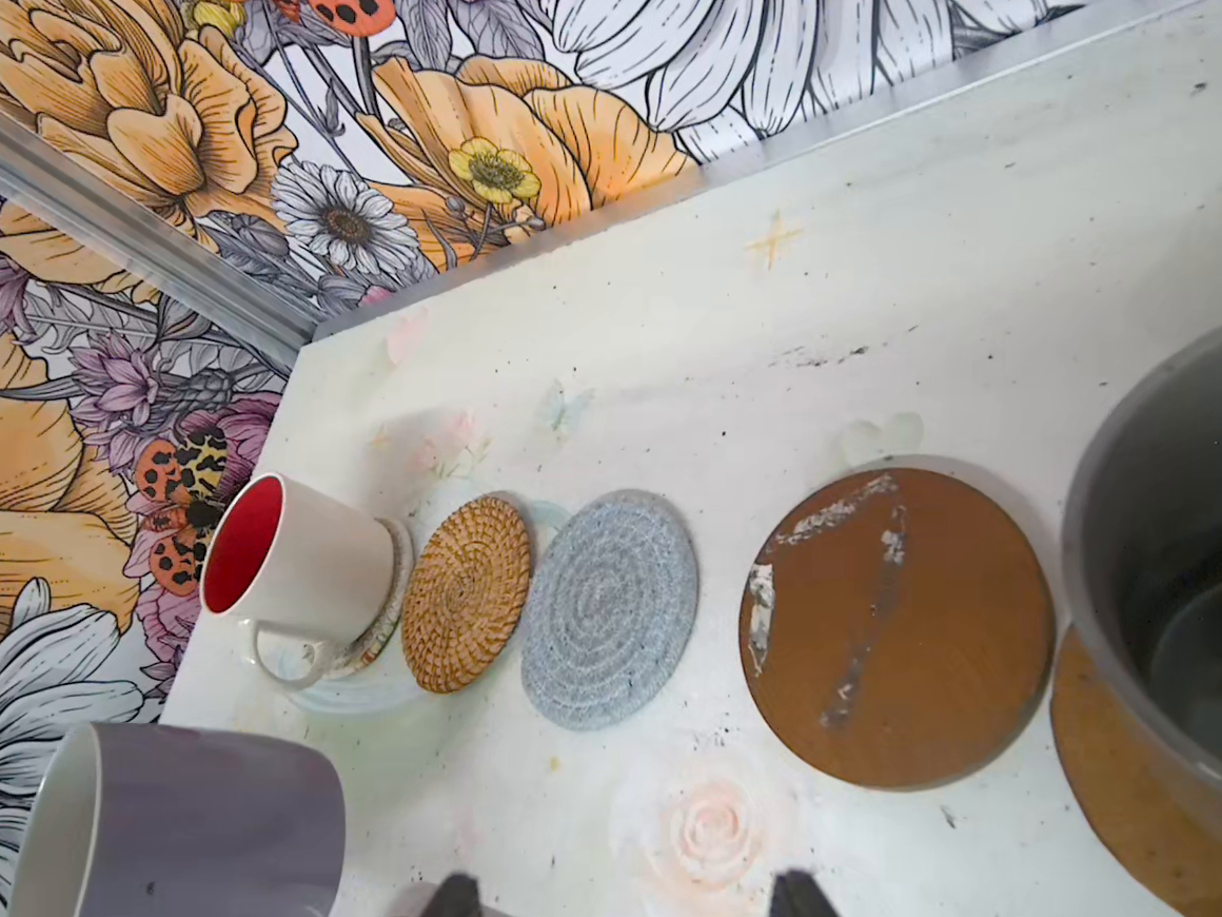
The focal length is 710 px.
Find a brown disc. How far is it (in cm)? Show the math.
Position in the image: (899, 625)
Opposite edges: (853, 782), (938, 473)
Size in pixels = √((938 - 853)² + (782 - 473)²) = 320 px
Real size ≈ 10.7 cm
Depth = focal length · real size / size in pixels = 710 · 10.7 / 320 = 23.7 cm
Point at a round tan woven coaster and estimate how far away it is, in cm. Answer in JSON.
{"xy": [470, 582], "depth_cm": 40.9}
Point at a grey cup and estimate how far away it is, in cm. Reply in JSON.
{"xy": [190, 827], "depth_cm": 23.9}
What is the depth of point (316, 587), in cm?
40.8
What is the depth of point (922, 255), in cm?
31.4
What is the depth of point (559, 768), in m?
0.328
